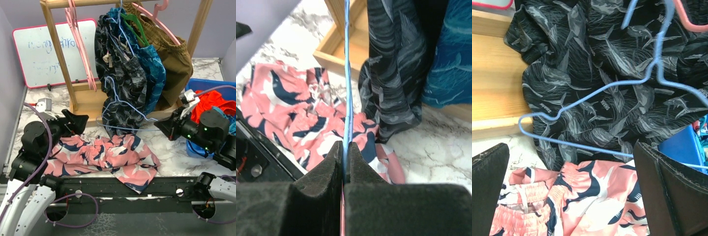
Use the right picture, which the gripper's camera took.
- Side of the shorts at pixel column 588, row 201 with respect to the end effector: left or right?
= right
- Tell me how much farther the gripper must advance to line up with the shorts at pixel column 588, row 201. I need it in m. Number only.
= 0.042
